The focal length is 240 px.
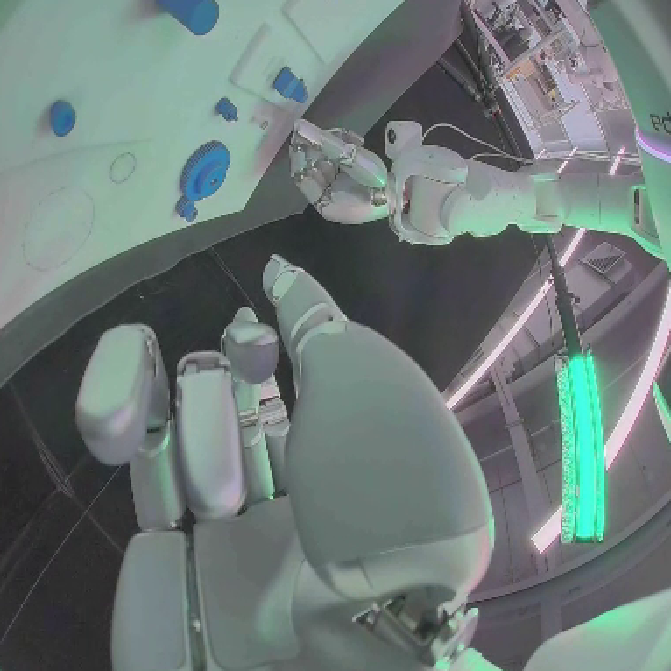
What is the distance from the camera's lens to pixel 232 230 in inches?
16.92

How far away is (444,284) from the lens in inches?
44.73

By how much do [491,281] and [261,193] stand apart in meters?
1.267

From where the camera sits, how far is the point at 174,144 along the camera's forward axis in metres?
0.156

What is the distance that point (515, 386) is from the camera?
8.296ft

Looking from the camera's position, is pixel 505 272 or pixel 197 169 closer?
pixel 197 169

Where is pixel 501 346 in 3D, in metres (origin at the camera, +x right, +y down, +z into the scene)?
(1.706, 0.062, 2.093)

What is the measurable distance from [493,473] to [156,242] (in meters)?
3.134

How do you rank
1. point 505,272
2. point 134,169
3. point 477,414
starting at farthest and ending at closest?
point 477,414 > point 505,272 > point 134,169

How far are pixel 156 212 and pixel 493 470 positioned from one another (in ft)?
10.258

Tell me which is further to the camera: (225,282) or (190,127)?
(225,282)

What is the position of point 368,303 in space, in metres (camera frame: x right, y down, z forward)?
(0.160, -0.122, 1.127)

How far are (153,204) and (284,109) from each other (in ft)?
0.605

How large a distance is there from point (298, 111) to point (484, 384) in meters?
3.312

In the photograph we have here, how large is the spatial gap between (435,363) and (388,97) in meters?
1.056

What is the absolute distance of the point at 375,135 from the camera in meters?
0.701

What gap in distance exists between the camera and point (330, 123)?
40.0cm

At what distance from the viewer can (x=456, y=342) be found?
1.232 m

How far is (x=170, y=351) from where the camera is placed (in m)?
0.721

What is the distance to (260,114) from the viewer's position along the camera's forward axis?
0.745 feet

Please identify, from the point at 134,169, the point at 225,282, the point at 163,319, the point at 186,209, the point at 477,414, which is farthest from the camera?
the point at 477,414

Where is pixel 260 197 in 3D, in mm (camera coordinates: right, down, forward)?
(-146, -223, 426)

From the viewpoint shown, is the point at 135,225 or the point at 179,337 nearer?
the point at 135,225
